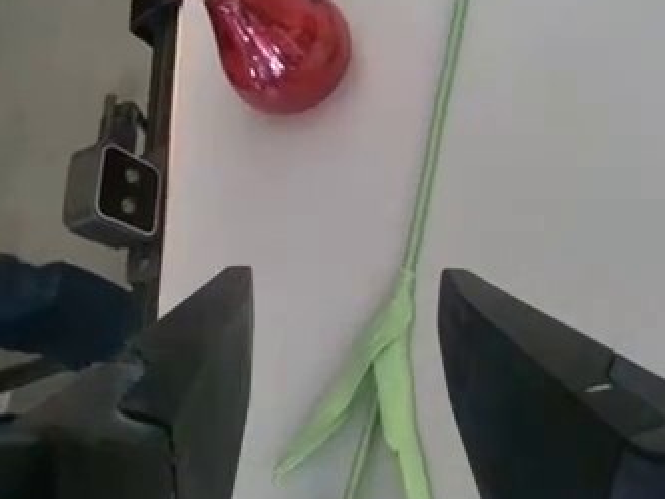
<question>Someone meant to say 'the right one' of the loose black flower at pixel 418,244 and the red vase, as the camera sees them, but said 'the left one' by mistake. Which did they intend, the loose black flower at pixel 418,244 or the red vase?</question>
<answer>The loose black flower</answer>
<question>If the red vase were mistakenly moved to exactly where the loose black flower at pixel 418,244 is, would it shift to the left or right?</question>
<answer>Right</answer>
